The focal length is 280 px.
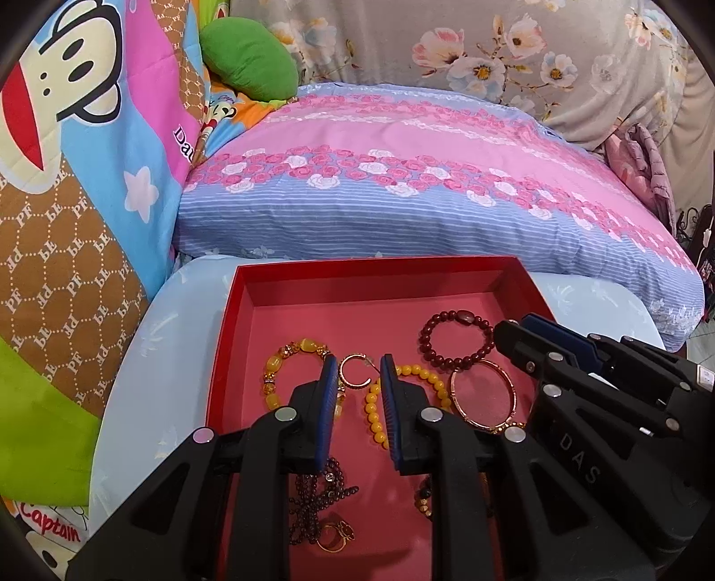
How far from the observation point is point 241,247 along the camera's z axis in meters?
0.316

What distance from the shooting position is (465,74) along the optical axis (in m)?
0.697

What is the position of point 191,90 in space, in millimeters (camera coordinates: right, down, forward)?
(-276, -330, 301)

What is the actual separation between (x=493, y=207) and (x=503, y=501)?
322 millimetres

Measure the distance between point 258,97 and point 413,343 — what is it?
0.680 meters

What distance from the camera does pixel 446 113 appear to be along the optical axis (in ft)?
2.028

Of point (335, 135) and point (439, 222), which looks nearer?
point (439, 222)

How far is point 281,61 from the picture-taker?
0.534 metres

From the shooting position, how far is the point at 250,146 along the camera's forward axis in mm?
384

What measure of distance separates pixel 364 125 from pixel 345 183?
0.259m

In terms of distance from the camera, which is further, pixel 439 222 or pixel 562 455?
pixel 439 222

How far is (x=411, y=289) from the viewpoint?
234 mm

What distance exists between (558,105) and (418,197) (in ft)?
3.373

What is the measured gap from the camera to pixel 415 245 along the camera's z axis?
1.001ft

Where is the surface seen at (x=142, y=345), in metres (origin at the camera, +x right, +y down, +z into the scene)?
(-0.199, 0.051, 0.194)

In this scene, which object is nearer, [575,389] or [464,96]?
[575,389]

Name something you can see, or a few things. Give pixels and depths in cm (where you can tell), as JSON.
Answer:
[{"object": "rose-print pillow", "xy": [402, 179], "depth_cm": 32.2}, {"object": "polished dark red bead bracelet", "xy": [452, 340]}]

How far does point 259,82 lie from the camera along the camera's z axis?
503mm
